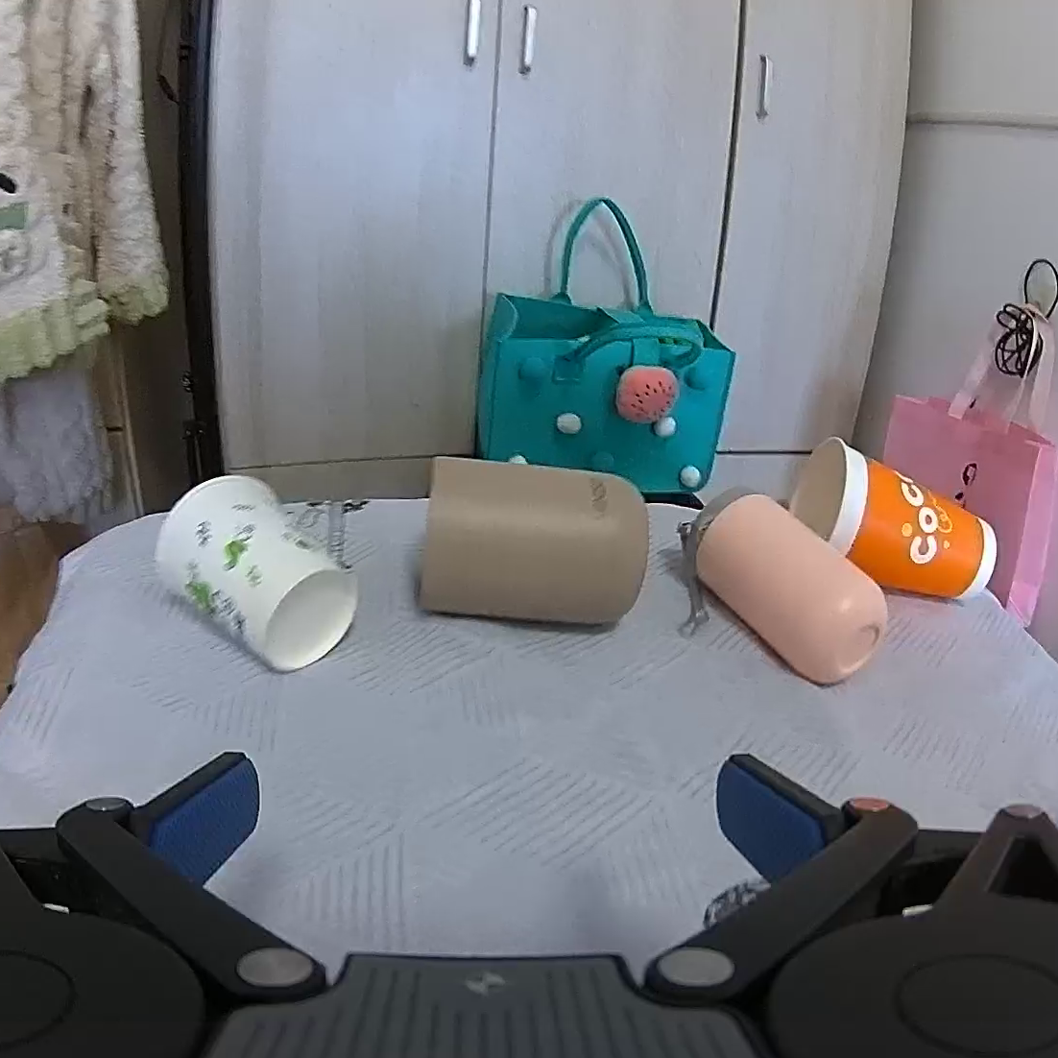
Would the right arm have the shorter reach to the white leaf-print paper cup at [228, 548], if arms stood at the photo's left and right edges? no
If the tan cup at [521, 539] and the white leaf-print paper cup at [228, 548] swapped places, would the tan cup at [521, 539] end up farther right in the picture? no
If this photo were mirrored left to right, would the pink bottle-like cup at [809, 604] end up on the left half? yes
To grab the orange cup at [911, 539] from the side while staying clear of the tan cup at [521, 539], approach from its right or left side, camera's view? right
